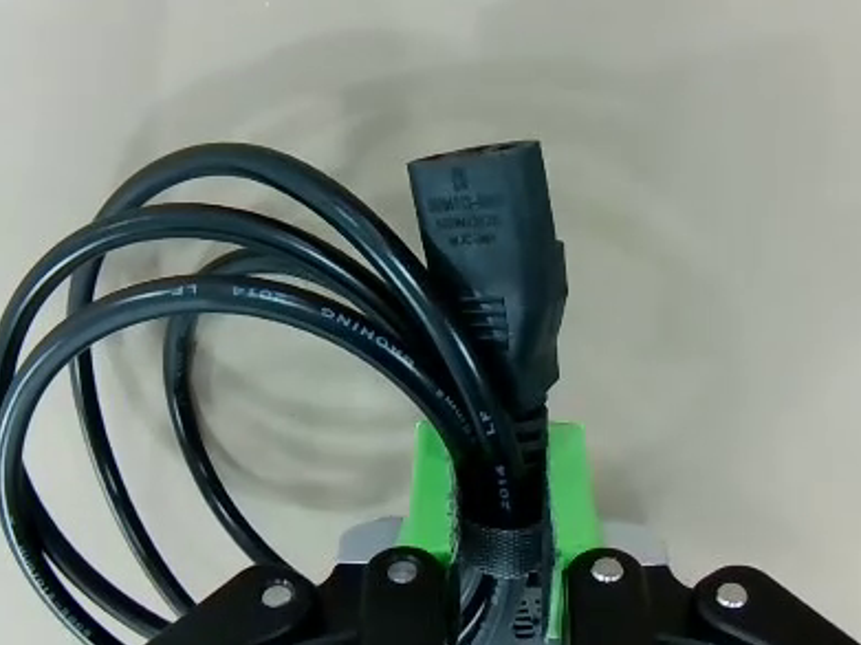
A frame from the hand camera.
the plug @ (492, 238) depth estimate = 13 centimetres
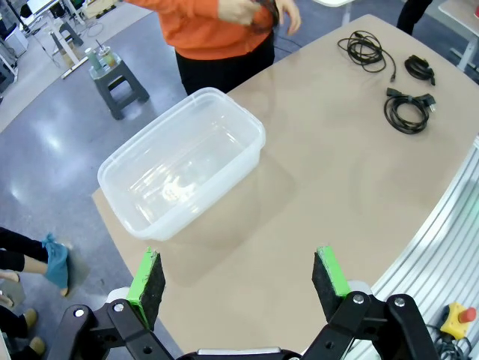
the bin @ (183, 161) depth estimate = 64 centimetres
